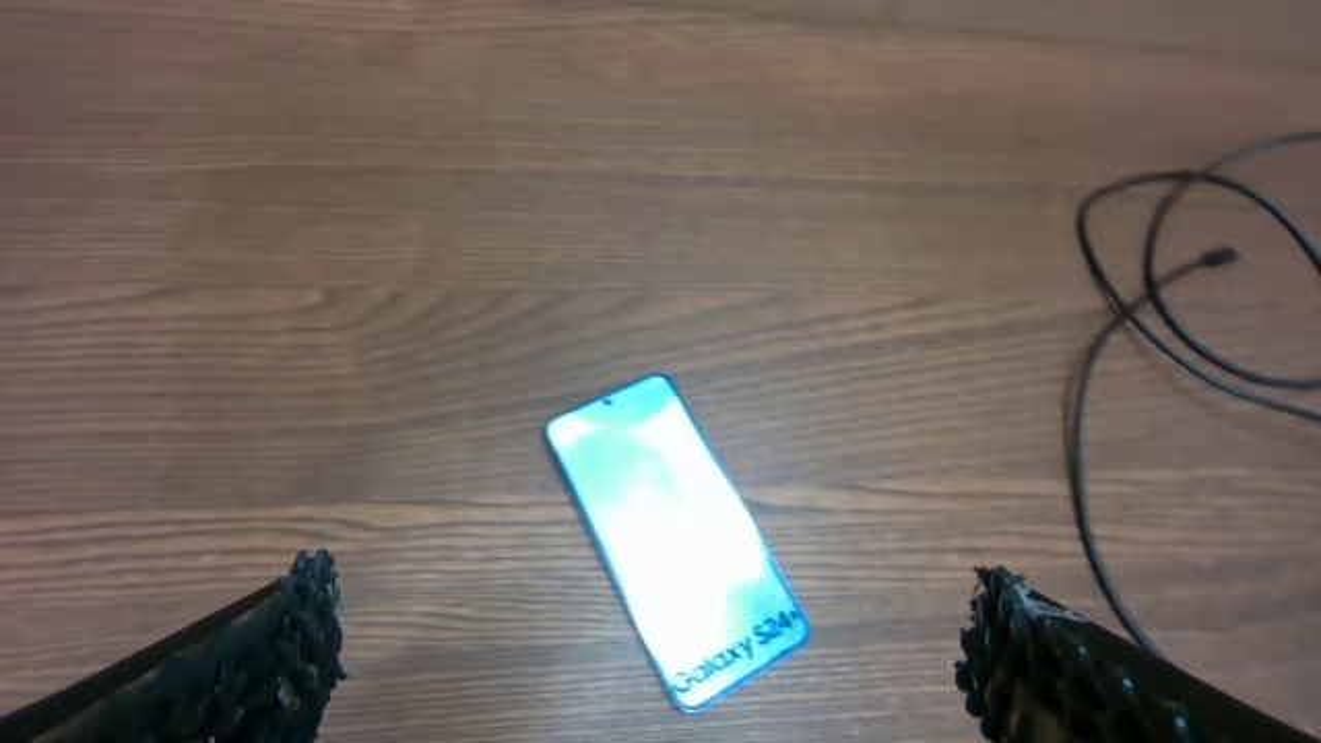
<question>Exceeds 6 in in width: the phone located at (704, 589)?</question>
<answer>no</answer>
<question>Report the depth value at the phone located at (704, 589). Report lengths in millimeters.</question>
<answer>326</answer>
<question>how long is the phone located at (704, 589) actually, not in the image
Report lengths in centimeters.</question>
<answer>15.6</answer>
